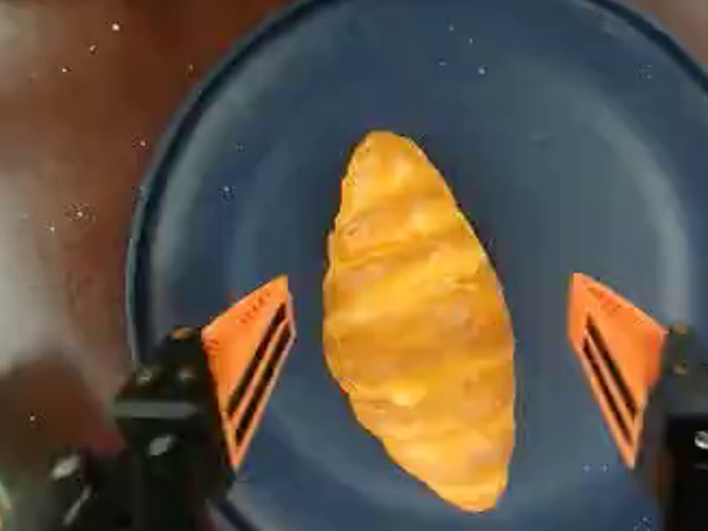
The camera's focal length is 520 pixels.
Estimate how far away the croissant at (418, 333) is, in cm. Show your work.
Real size ≈ 11.7 cm
Edges: (418, 148), (418, 477)
Apparent size = 477 - 148 = 329 px
Distance from the camera = focal length * real size / apparent size = 520 * 11.7 / 329 = 18.5 cm
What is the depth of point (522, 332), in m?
0.213
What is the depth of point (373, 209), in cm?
17.9
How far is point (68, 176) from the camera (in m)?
0.215
